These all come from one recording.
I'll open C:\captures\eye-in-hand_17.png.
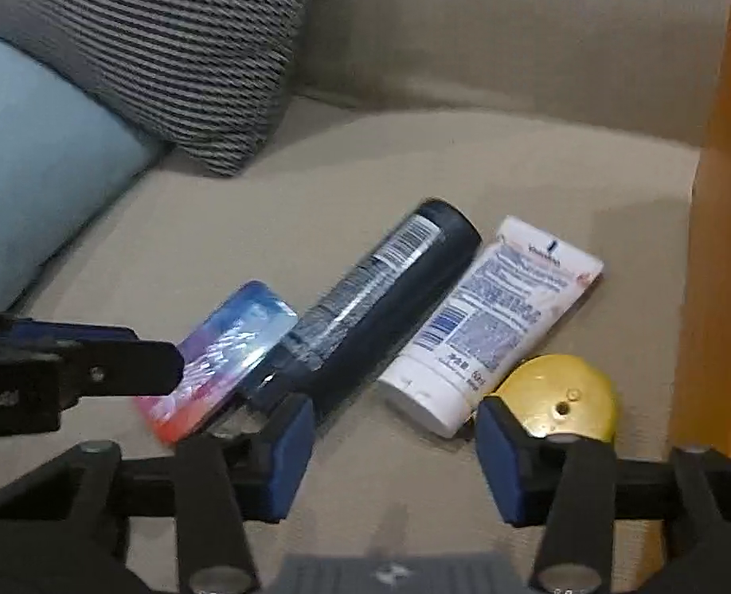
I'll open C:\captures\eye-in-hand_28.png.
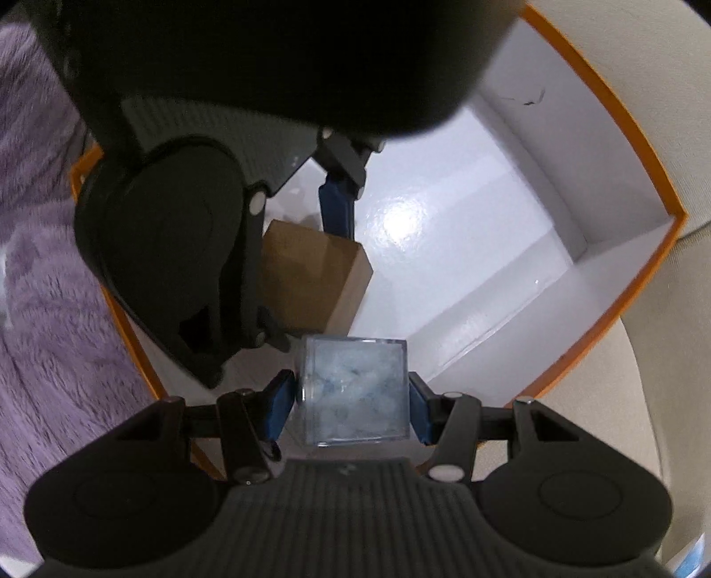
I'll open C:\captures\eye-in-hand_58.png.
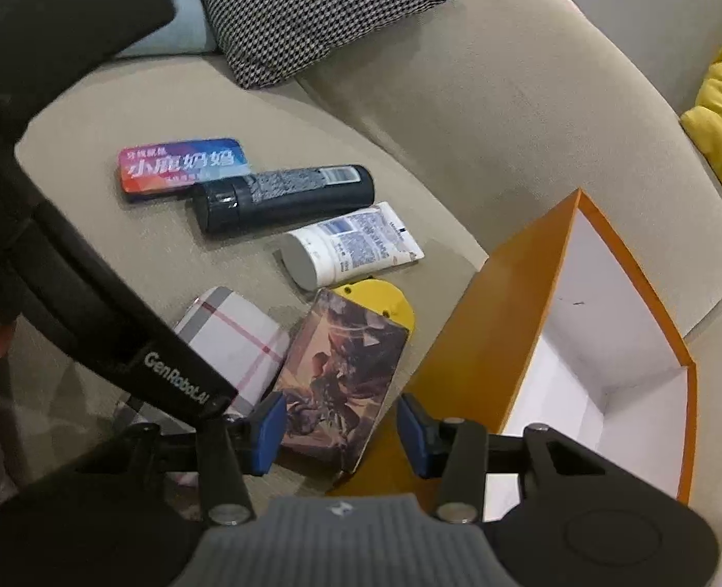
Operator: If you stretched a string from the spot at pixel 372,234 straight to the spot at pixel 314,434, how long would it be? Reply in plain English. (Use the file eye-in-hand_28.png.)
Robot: Looks like 5.6 inches.
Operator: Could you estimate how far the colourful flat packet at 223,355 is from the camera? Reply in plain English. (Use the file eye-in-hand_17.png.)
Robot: 11.5 inches, roughly.
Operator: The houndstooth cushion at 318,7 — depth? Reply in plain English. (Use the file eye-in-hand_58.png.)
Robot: Somewhere near 12.4 inches.
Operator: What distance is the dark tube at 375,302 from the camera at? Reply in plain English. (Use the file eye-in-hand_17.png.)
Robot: Looks like 10.6 inches.
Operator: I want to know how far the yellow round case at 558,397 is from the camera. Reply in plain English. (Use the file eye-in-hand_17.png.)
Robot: Around 9.0 inches.
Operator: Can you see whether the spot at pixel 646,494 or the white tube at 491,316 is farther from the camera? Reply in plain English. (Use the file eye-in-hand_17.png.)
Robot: The white tube at 491,316 is more distant.
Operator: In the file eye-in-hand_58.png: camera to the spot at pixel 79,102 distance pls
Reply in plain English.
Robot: I'd estimate 9.9 inches.
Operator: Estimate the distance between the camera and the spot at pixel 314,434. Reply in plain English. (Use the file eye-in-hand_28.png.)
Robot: It's roughly 4.4 inches from the lens.
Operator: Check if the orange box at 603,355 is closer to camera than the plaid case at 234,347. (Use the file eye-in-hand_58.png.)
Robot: Nope
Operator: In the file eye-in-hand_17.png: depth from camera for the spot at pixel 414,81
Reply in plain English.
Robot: 15.7 inches, roughly.
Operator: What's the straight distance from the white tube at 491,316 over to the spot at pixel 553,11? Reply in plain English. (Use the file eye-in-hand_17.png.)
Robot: They're about 7.8 inches apart.
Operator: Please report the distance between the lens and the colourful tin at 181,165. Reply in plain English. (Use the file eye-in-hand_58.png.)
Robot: I'd estimate 9.7 inches.
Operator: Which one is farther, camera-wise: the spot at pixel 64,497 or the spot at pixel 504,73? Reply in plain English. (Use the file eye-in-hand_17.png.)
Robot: The spot at pixel 504,73.
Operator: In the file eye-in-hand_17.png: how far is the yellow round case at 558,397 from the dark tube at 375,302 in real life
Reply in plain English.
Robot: I'd say 3.6 inches.
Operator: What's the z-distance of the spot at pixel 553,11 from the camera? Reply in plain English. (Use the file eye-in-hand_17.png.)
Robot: Maybe 12.7 inches.
